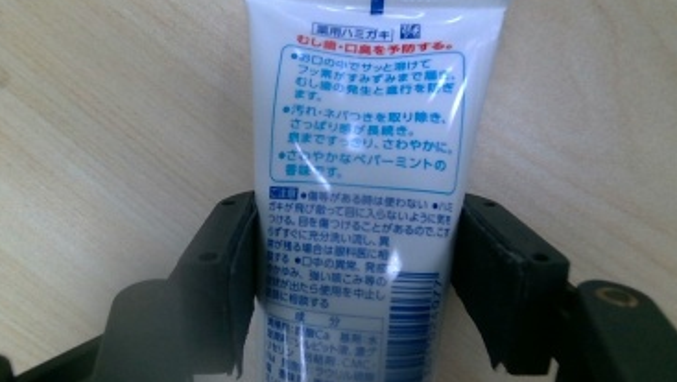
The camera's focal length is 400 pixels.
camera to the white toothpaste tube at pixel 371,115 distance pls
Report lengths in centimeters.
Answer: 9 cm
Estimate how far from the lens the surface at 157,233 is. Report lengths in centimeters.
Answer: 11 cm
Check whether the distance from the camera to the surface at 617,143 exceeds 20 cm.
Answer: nope
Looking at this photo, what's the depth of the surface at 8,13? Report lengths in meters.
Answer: 0.10 m
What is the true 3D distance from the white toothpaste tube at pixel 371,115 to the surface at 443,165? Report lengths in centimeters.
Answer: 2 cm
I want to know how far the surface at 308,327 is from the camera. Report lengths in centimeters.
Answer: 8 cm
